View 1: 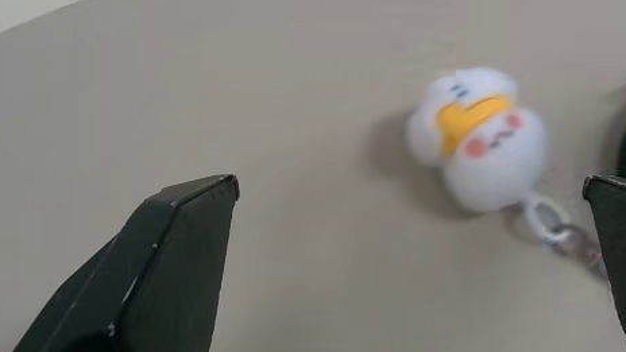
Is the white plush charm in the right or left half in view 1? Right
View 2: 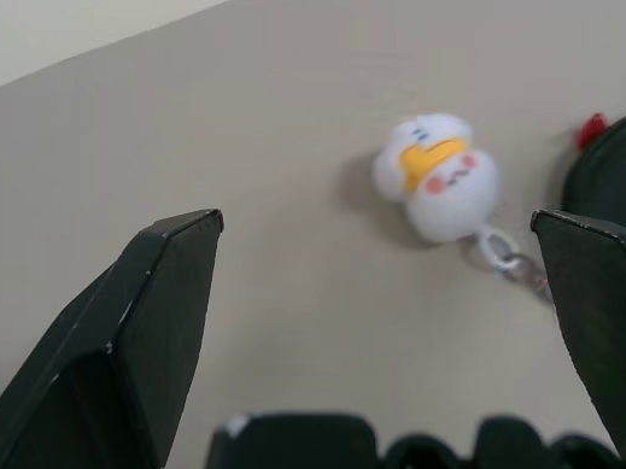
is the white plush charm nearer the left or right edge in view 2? Right
